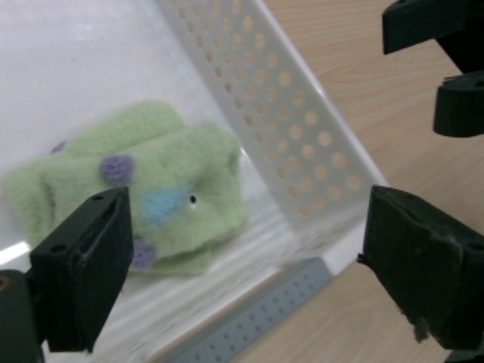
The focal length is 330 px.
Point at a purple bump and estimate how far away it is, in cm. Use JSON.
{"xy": [118, 165], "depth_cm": 15.8}
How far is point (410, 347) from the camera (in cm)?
24.1
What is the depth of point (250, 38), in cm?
21.5
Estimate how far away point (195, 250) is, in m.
0.190
